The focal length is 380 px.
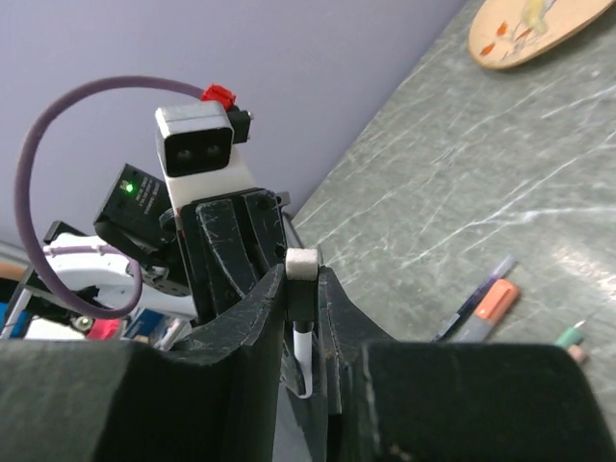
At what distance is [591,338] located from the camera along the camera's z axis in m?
0.314

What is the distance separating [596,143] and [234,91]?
0.529 m

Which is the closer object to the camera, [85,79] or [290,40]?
[85,79]

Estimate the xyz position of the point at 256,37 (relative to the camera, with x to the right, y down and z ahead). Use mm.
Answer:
(-97, -318, 623)

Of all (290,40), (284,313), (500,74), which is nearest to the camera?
(284,313)

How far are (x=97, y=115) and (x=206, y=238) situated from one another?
0.511 metres

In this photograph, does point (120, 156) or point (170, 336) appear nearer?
point (120, 156)

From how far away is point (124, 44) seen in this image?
1.874 ft

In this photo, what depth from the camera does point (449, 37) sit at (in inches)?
25.70

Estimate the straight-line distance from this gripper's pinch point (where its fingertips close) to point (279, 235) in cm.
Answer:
9.7

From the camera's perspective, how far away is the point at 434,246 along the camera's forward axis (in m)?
0.479

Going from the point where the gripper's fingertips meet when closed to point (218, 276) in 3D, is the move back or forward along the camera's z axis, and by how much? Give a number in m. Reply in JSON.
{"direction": "forward", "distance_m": 0.094}

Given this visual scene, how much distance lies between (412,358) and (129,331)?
1.183 m

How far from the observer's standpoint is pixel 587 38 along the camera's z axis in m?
0.444

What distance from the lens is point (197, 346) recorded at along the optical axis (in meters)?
0.074

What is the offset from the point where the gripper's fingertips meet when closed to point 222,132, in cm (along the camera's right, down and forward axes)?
(-5.0, -7.6, 7.6)

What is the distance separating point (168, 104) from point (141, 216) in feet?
1.299

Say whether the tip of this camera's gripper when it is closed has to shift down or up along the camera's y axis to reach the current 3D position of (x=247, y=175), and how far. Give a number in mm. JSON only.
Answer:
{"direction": "up", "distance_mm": 56}

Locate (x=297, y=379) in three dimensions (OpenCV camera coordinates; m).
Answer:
(-0.009, 0.079, 0.199)

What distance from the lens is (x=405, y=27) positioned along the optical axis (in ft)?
2.246

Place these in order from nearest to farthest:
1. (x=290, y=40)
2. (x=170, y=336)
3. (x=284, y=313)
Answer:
(x=284, y=313) → (x=290, y=40) → (x=170, y=336)

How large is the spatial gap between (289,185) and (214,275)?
0.546 metres

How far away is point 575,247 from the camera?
1.162 ft

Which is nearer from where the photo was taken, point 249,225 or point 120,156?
point 249,225

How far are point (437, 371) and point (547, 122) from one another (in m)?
0.498

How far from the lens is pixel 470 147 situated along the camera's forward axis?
1.660 ft

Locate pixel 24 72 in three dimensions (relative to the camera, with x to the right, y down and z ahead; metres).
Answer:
(-0.427, -0.230, 0.550)
